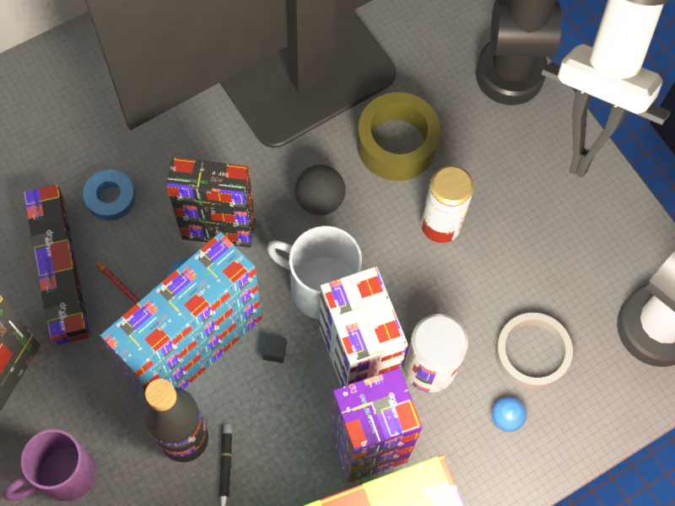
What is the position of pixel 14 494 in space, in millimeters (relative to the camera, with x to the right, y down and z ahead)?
(-376, 282, 1290)

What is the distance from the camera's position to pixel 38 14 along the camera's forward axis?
4.998 ft

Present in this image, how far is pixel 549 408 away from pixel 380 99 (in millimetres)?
462

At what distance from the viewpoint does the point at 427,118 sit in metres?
1.472

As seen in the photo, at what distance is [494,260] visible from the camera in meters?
1.454

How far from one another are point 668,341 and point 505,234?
0.819 feet

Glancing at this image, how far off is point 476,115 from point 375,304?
403mm

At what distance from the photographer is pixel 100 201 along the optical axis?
1451 mm

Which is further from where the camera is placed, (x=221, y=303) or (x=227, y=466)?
(x=227, y=466)

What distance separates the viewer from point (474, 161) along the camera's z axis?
1.504 m

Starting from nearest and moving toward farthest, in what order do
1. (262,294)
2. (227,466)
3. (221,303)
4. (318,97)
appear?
(221,303)
(227,466)
(262,294)
(318,97)

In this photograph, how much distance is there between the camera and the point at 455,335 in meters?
1.288

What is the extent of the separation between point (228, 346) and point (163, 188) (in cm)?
24.2

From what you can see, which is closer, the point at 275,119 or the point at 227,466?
the point at 227,466

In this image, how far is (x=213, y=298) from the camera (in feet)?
3.998

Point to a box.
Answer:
(187, 318)

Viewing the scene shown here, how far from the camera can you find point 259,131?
150.2 centimetres

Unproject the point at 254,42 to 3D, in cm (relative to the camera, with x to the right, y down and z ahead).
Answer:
(-10.5, -26.6, 139.8)
